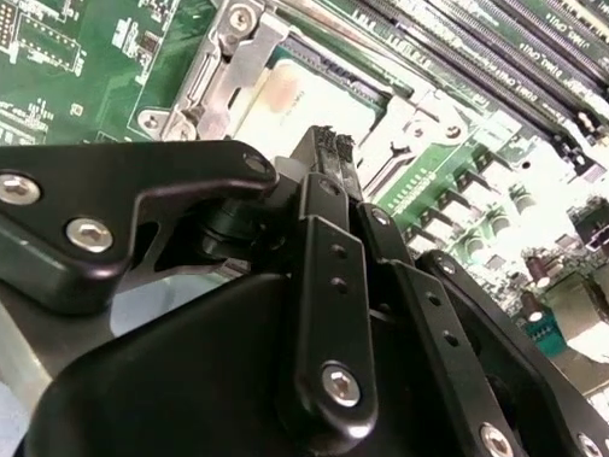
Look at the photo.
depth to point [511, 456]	0.073 m
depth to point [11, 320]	0.068 m
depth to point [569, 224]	0.199 m
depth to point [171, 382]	0.063 m
